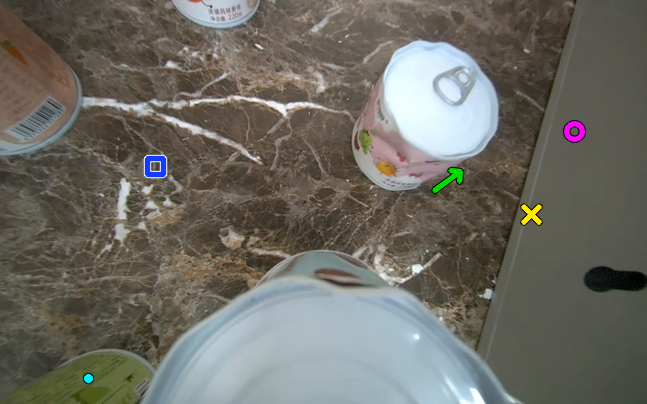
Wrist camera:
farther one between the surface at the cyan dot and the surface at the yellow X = The surface at the yellow X
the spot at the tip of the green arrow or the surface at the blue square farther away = The spot at the tip of the green arrow
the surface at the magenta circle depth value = 7.5 inches
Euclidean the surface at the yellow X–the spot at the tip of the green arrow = 2.5 inches
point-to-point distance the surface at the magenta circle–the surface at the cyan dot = 14.2 inches
